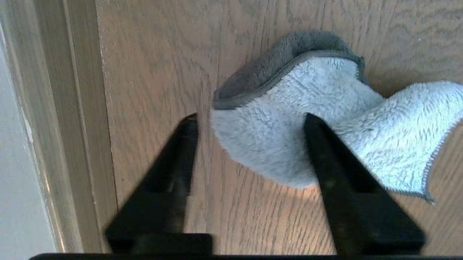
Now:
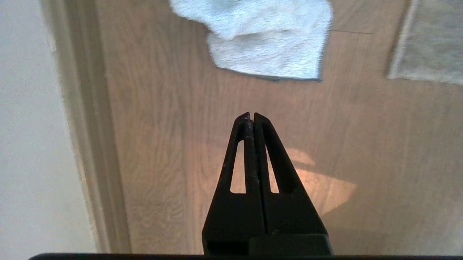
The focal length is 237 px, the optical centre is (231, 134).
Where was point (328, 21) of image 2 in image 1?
out of view
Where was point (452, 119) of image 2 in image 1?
out of view
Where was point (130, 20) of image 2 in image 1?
[145, 86]
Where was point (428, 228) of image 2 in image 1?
out of view
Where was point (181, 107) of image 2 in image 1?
[208, 198]
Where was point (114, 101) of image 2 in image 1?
[120, 182]
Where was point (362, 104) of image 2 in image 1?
out of view
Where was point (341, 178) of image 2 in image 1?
out of view
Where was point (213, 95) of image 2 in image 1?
[256, 189]
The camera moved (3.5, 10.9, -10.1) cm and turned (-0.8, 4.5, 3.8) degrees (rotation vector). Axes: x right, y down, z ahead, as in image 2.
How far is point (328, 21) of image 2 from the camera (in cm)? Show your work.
Same point in image 1: out of view, so can't triangulate
Depth ~ 28.4 cm
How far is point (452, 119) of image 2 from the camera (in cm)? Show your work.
Same point in image 1: out of view, so can't triangulate
Depth ~ 32.6 cm
